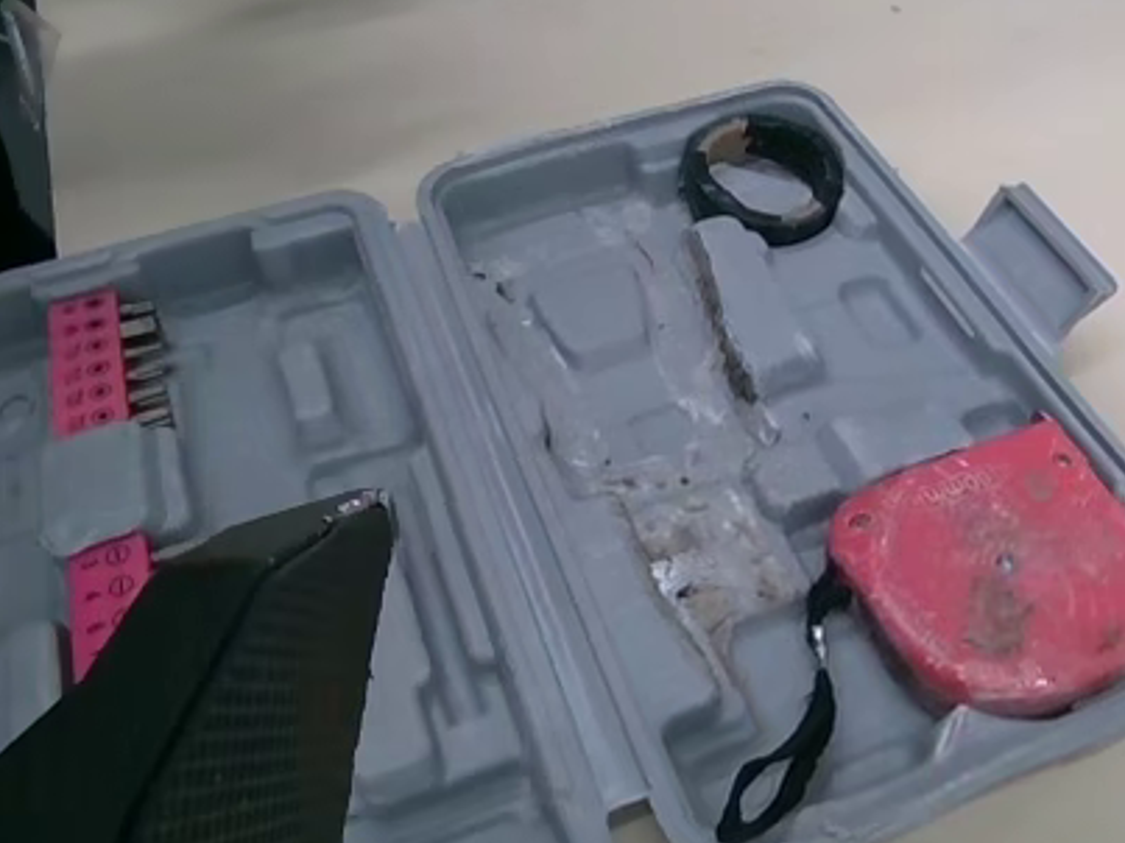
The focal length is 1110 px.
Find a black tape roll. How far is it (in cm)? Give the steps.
Position in the image: (777, 140)
Edge pixels: (684, 150), (838, 201)
Span in pixels = sqrt((838 - 684)**2 + (201 - 150)**2) = 162 px
True span ~ 4.4 cm
Depth = focal length * true span / span in pixels = 1110 * 4.4 / 162 = 30.1 cm
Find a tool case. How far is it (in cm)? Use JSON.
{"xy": [509, 358], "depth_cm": 26.8}
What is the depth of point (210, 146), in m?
0.338
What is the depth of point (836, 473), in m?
0.242
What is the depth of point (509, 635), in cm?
21.2
